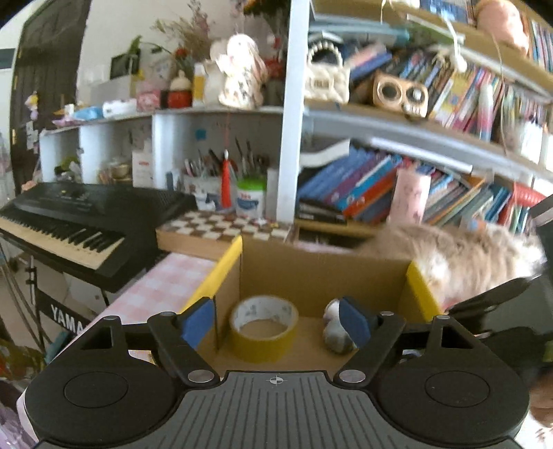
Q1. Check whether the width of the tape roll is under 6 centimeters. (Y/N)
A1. N

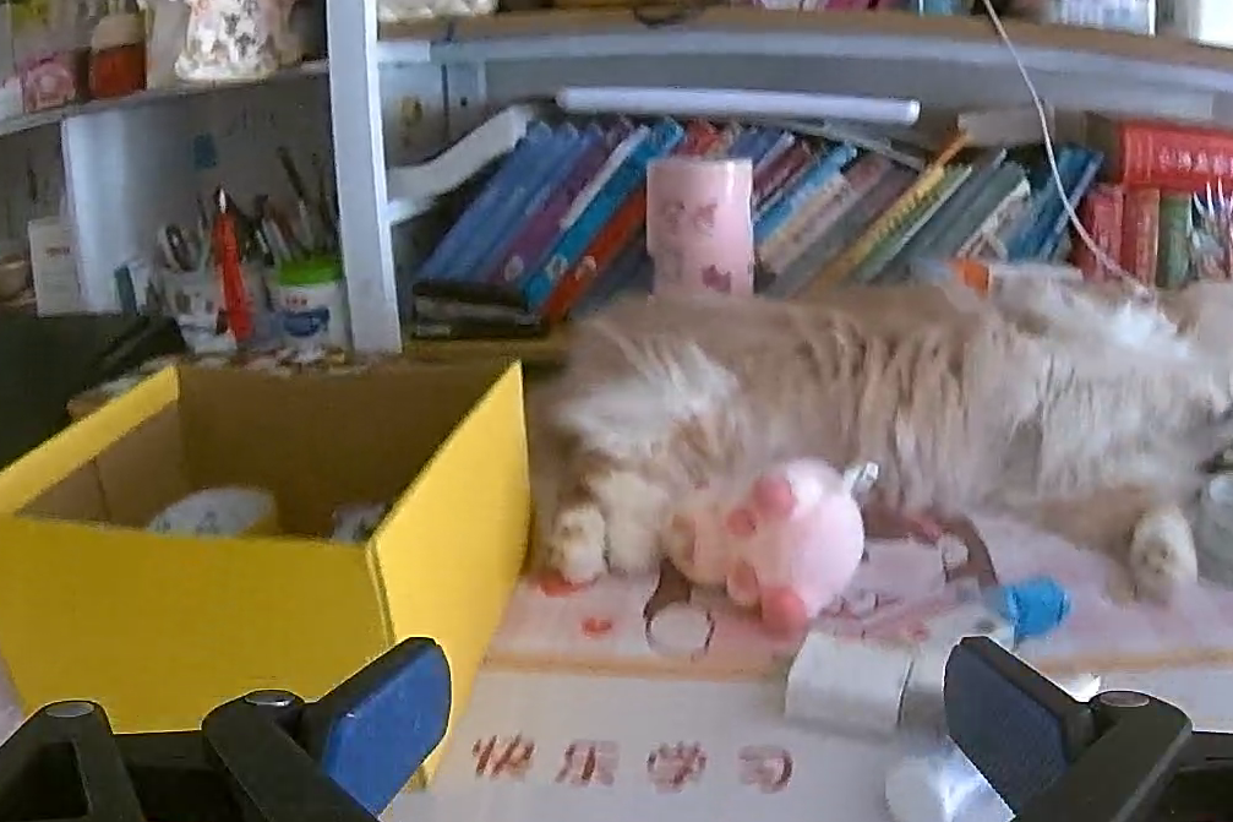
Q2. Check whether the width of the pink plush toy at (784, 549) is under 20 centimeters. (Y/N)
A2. Y

